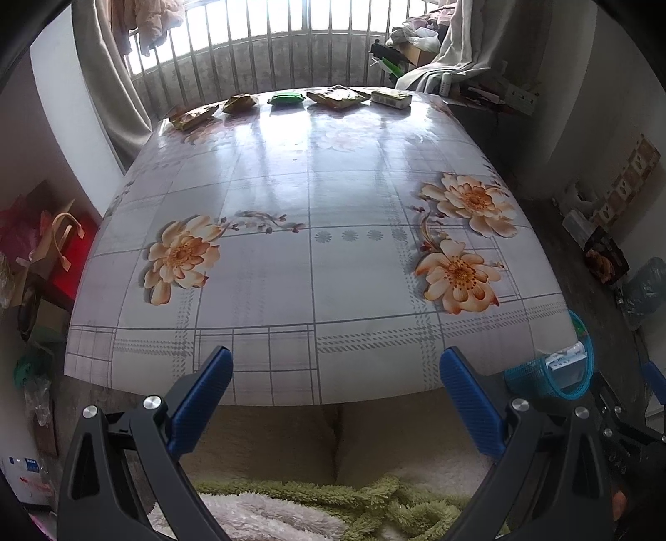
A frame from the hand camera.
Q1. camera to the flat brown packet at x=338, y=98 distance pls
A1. Looks like 406mm.

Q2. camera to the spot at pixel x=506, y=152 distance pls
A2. Looks like 919mm.

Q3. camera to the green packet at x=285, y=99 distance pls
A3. Looks like 421mm.

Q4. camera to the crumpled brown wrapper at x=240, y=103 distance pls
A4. Looks like 410mm.

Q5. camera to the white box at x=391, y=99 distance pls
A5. Looks like 416mm.

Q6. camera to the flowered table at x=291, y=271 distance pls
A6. Looks like 221mm.

